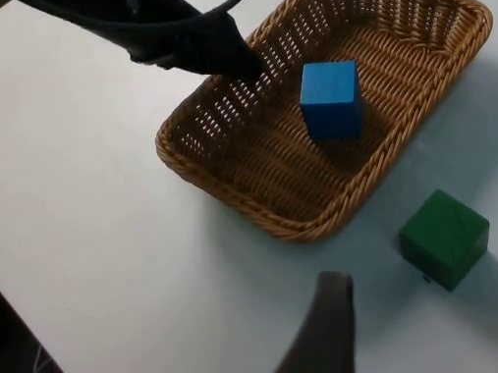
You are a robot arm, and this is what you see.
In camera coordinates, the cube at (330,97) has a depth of 530 millimeters.
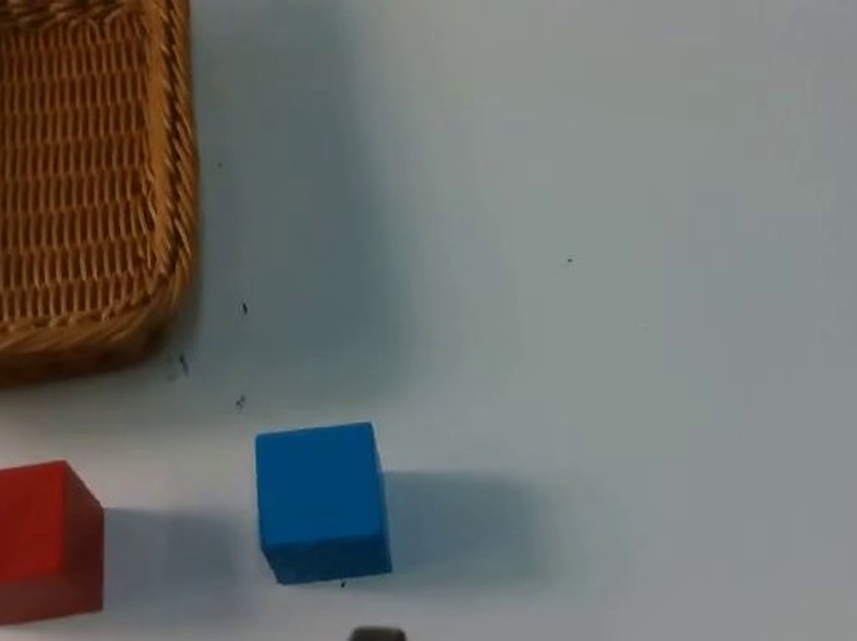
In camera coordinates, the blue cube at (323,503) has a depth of 407 millimeters.
